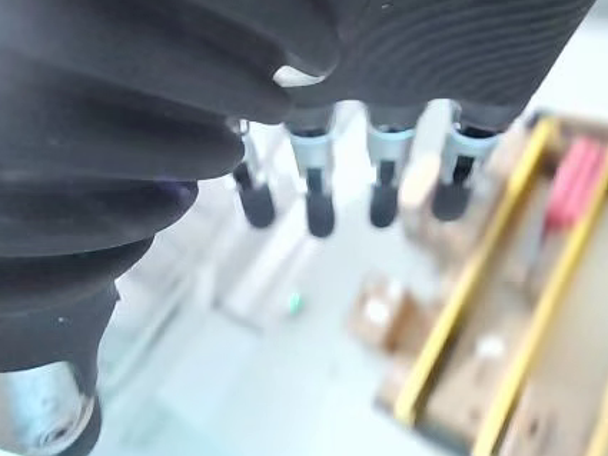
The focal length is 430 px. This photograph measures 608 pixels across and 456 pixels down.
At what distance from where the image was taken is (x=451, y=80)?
0.439 ft

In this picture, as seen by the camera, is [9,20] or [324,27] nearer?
[9,20]

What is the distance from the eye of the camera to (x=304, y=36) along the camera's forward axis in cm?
8.8

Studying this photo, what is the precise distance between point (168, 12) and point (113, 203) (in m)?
0.045

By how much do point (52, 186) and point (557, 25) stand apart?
4.93 inches

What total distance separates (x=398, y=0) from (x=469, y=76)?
0.132 feet

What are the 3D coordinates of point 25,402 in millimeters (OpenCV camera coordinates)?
(-169, 107, 264)

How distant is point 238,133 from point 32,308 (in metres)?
0.069

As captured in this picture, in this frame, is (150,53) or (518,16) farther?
(518,16)

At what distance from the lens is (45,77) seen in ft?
0.228

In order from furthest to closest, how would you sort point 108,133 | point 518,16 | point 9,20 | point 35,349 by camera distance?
point 35,349 > point 518,16 > point 108,133 > point 9,20

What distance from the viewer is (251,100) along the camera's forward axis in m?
0.089

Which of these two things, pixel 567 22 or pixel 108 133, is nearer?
pixel 108 133

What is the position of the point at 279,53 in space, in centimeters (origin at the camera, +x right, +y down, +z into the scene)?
(-0.4, -3.4, 9.0)

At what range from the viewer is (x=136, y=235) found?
0.345ft

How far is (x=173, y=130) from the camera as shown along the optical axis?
89mm

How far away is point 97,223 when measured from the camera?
9.6 cm

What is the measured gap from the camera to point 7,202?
0.274ft

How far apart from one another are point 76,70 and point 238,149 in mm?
45

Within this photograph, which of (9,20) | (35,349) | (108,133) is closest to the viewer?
(9,20)

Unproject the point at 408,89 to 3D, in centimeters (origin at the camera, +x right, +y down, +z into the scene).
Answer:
(3.2, -4.2, 13.5)

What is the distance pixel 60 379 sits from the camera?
26.6 centimetres
